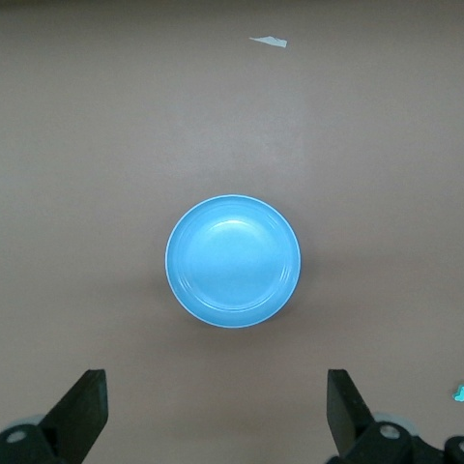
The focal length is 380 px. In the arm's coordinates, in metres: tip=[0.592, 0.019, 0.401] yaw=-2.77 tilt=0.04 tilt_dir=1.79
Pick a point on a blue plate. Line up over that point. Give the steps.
Blue plate: at (234, 262)
Where the gripper would land: (236, 243)
Gap right in the image ~ -0.005 m
Gap up in the image ~ -0.028 m
Image right, in the arm's axes = (cos(yaw), sin(yaw)) = (cos(-2.77), sin(-2.77)) = (-0.932, -0.363)
Image up, in the arm's axes = (-sin(yaw), cos(yaw)) = (0.363, -0.932)
Move = gap right * image right + gap up * image up = -0.005 * (-0.932, -0.363) + (-0.028) * (0.363, -0.932) = (-0.006, 0.028) m
New position = tip + move = (0.592, 0.019) + (-0.006, 0.028) = (0.586, 0.047) m
Length of the move = sqrt((-0.006)**2 + 0.028**2) = 0.029 m
Already lined up (within 0.02 m)? 0.029 >= 0.02, so no
